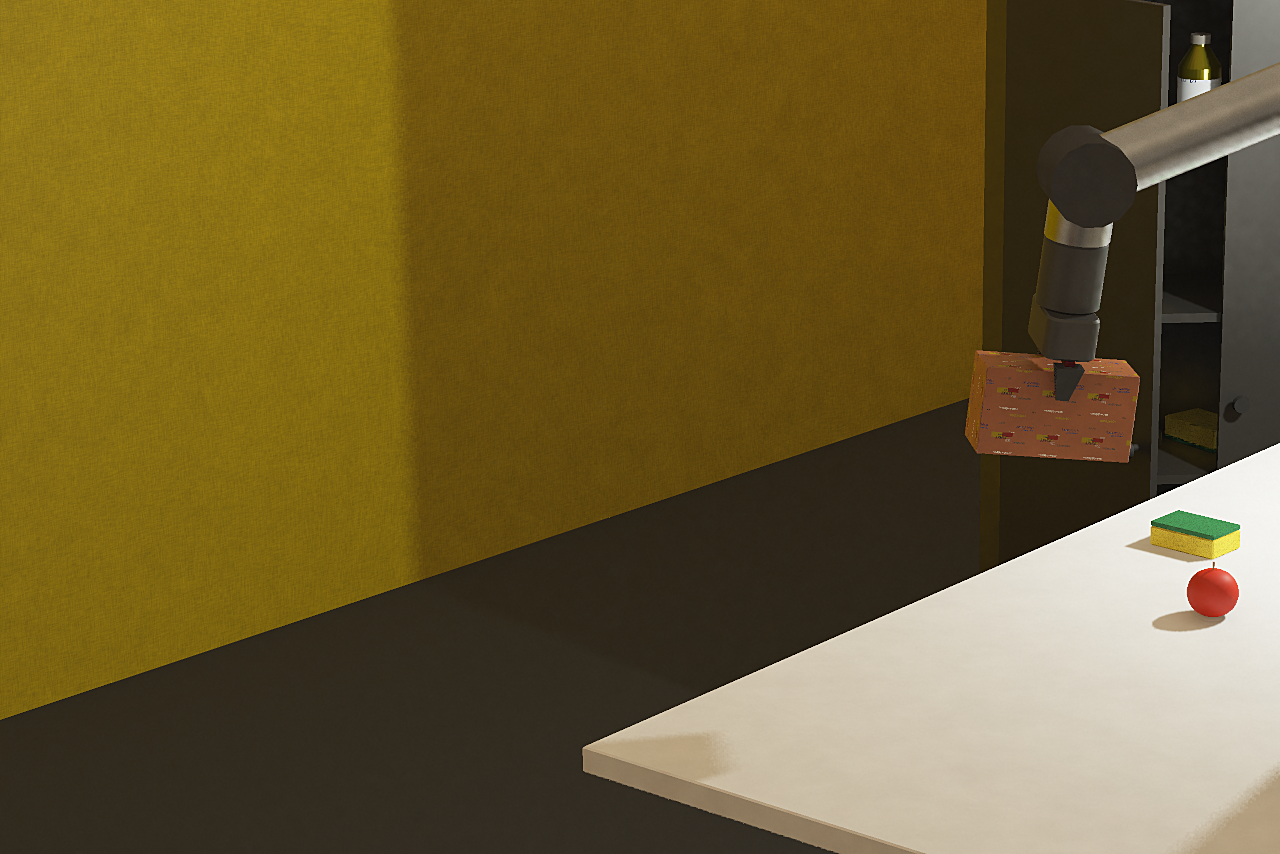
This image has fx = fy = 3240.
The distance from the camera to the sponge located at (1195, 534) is 4.00 metres.
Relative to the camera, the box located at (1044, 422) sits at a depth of 3.57 metres.
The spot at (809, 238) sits 6.88 metres from the camera.
